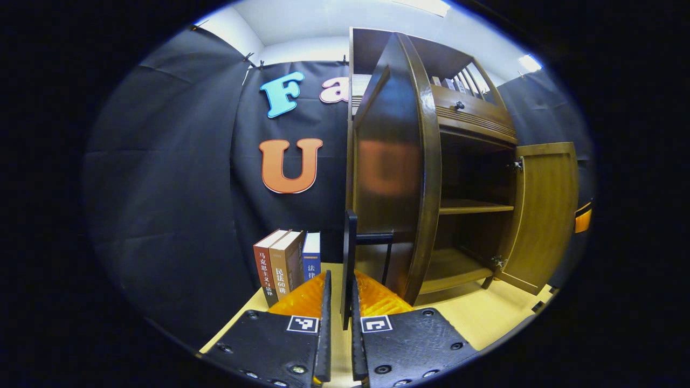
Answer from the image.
measured depth of the dark bar handle at (351, 253): 108 millimetres
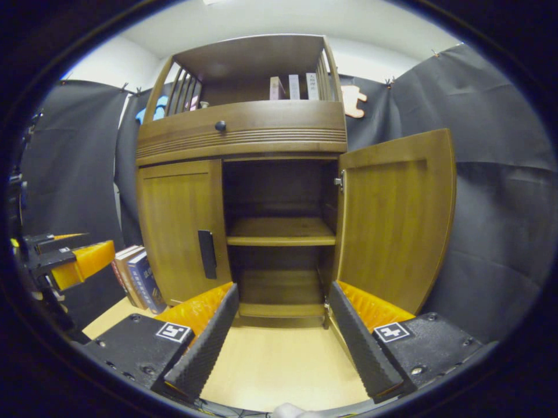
measured depth of point (318, 309): 483 millimetres
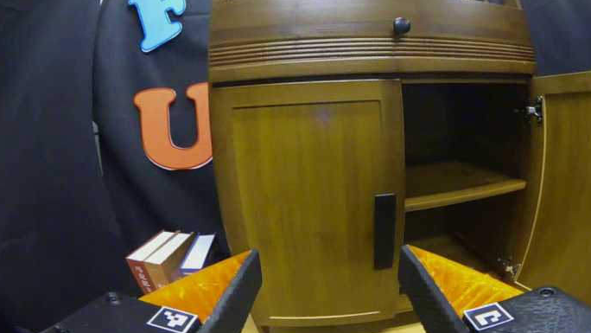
measured depth of point (399, 216): 388 millimetres
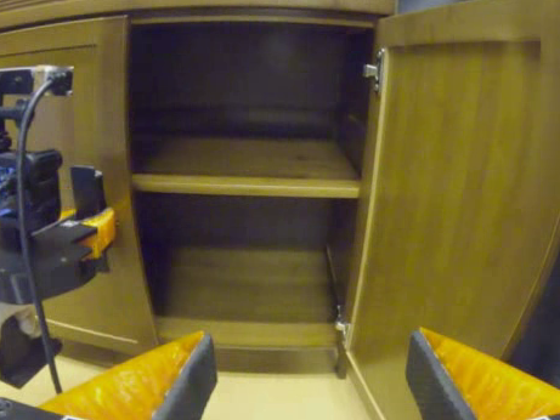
measured depth of point (481, 288): 234 millimetres
